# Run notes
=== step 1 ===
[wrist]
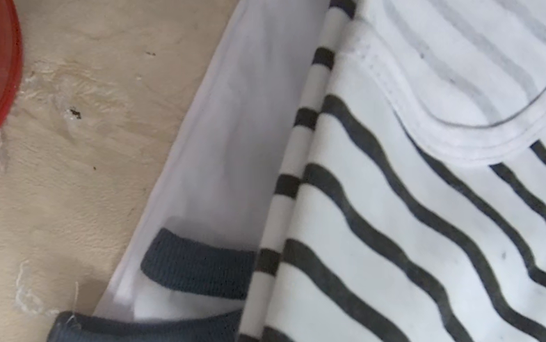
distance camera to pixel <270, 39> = 0.185 m.
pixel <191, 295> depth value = 0.165 m.
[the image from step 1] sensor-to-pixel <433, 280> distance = 0.149 m.
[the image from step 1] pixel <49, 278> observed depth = 0.159 m.
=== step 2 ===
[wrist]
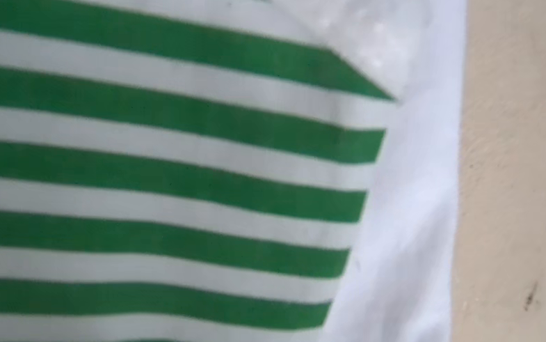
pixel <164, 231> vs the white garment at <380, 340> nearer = Pixel <164, 231>.
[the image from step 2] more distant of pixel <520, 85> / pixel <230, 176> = Pixel <520, 85>.
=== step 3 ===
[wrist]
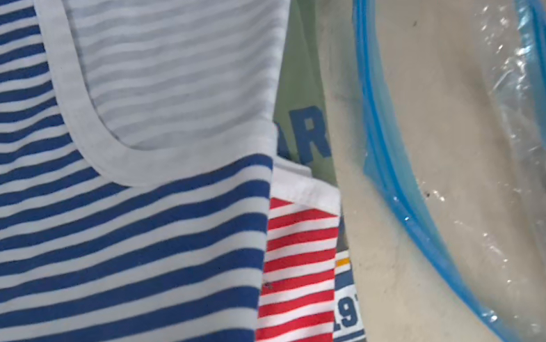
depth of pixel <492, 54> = 0.295 m.
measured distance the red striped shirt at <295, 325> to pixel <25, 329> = 0.114 m.
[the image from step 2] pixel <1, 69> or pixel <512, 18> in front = Pixel <1, 69>.
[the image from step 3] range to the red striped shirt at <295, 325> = 0.208 m.
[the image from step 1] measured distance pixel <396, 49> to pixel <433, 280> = 0.068 m.
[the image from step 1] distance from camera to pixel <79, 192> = 0.165 m.
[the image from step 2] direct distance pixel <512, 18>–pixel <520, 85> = 0.015 m.
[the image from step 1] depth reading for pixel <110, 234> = 0.165 m.
